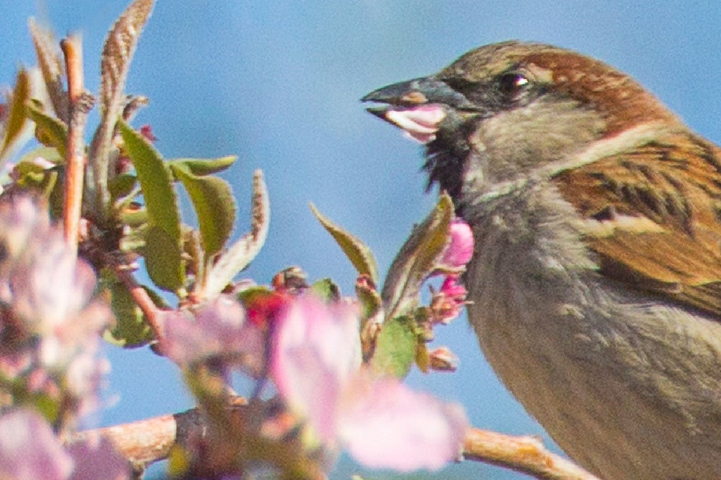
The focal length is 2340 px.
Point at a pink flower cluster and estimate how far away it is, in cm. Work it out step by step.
Pixel: (316, 381)
Endpoints: (168, 313), (458, 453)
Size in the image = sqrt((458 - 168)^2 + (453 - 313)^2) = 322 px
Physical size: about 3.2 cm
Depth = focal length * physical size / size in the image = 2340 * 3.2 / 322 = 23.3 cm
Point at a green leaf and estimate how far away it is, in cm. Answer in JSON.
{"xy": [116, 83], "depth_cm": 32.6}
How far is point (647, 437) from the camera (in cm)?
47.9
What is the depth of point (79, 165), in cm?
33.1
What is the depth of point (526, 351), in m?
0.488
